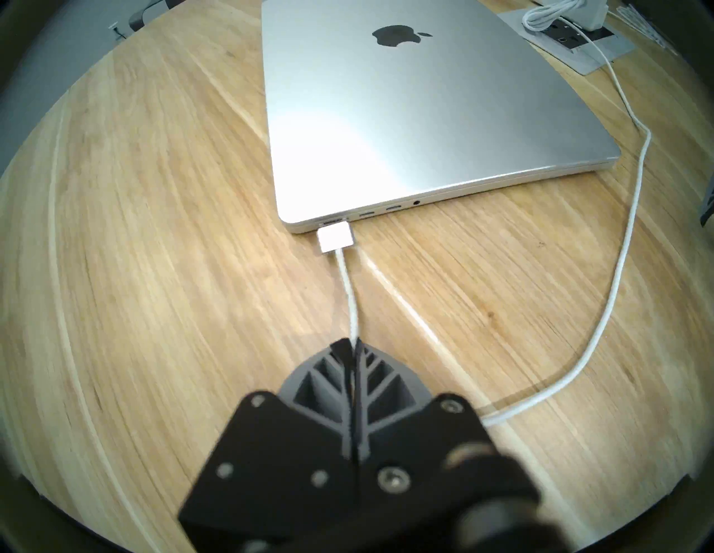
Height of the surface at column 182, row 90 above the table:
0 inches
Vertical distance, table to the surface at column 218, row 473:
3 inches
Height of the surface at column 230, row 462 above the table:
3 inches
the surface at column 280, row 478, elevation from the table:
3 inches
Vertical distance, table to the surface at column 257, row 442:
3 inches
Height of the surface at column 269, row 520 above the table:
3 inches
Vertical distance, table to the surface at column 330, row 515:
3 inches
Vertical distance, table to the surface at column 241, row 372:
0 inches
